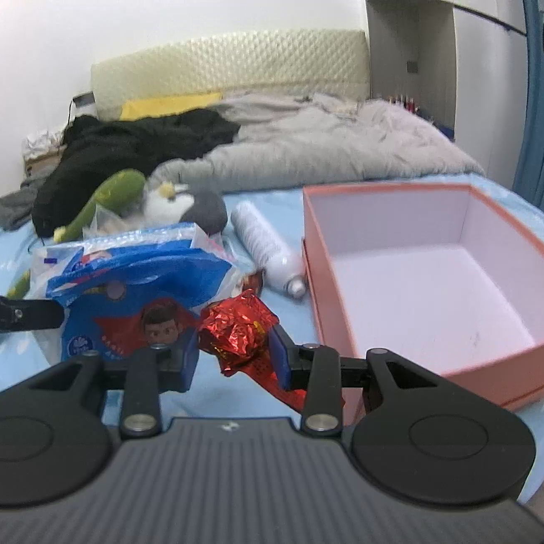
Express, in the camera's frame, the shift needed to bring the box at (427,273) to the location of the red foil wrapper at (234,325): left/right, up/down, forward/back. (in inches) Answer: 12 left, 0 down, 11 back
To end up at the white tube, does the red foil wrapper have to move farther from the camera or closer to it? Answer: farther
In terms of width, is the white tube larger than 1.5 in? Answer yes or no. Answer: yes
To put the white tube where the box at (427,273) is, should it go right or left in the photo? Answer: right
